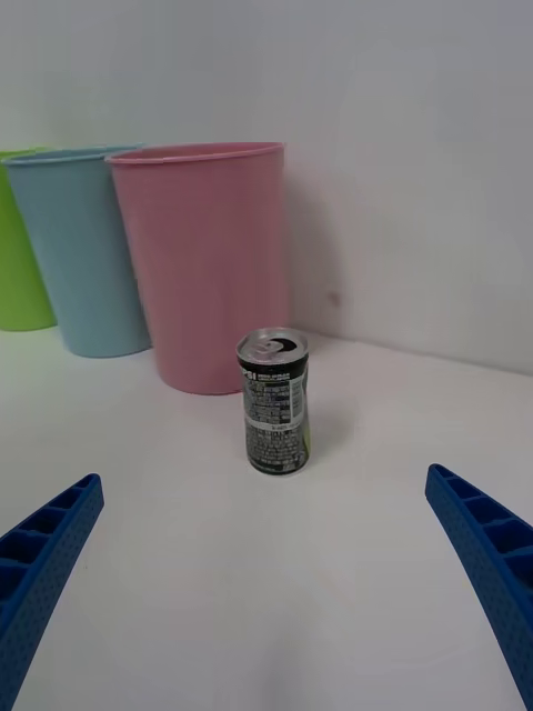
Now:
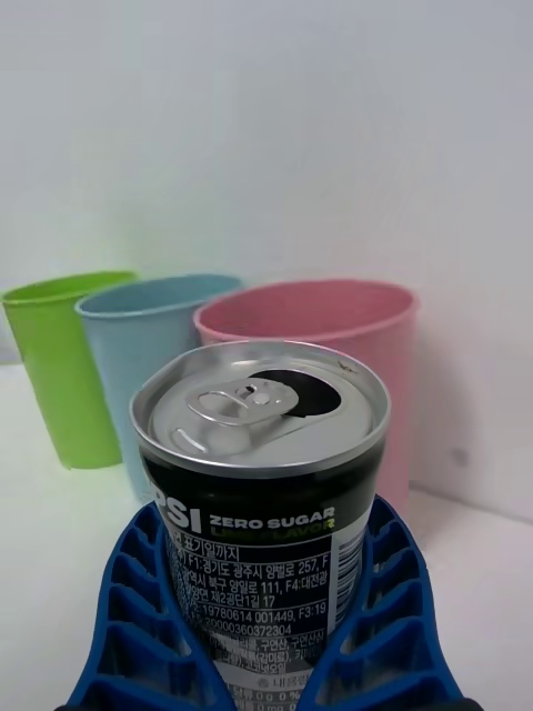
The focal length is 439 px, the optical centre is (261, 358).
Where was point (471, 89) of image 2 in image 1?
out of view
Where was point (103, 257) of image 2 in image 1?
[26, 137]
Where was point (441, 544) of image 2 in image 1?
[315, 361]
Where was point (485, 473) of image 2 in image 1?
[353, 310]
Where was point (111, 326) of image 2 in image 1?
[34, 172]
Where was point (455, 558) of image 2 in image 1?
[324, 367]
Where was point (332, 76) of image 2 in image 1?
out of view
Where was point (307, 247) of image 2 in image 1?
[210, 116]
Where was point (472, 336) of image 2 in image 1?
[339, 189]
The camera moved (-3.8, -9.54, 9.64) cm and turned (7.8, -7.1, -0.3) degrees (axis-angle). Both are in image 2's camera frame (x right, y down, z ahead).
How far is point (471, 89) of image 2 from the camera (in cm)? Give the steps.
Match in image 1: out of view, so can't triangulate
Depth by eye ≈ 30.8 cm
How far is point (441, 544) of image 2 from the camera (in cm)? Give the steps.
Match in image 1: (315, 361)
Lens distortion: small
Corrected for the turn = (315, 361) rotated by (-7.8, 7.1, 0.3) degrees = (372, 422)
Parallax in y = 422 - 544 = -122 px
Pixels from centre = 422 - 358 = 64 px
Depth = (focal length * move down - pixels from centre * move ahead) / parallax = (439 * (-9.54) - 64 * 9.64) / (-122) = (-4188.06 - 616.96) / (-122) = -4805.02 / (-122) = 39.4 cm
